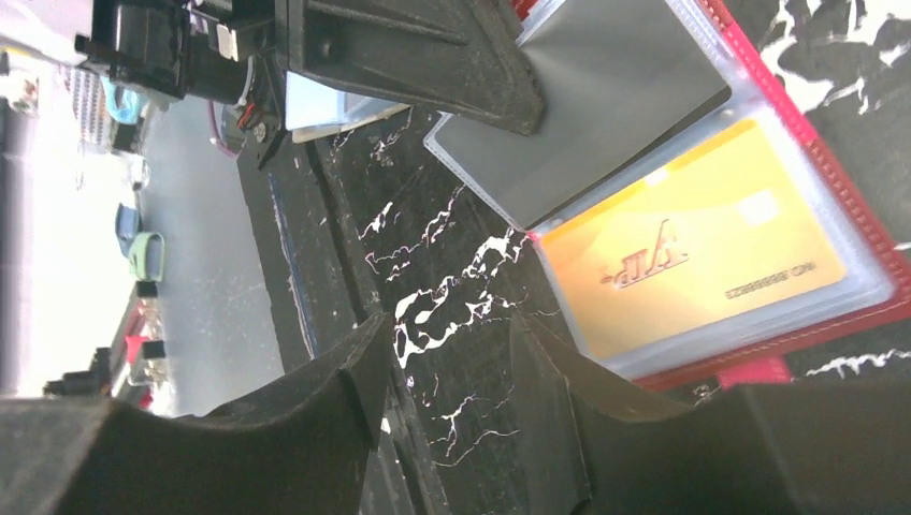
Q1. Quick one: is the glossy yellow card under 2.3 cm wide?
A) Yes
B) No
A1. B)

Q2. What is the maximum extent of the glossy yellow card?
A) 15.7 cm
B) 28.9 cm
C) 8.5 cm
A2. C)

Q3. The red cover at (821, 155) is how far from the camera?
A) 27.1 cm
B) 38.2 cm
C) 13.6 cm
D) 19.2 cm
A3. C)

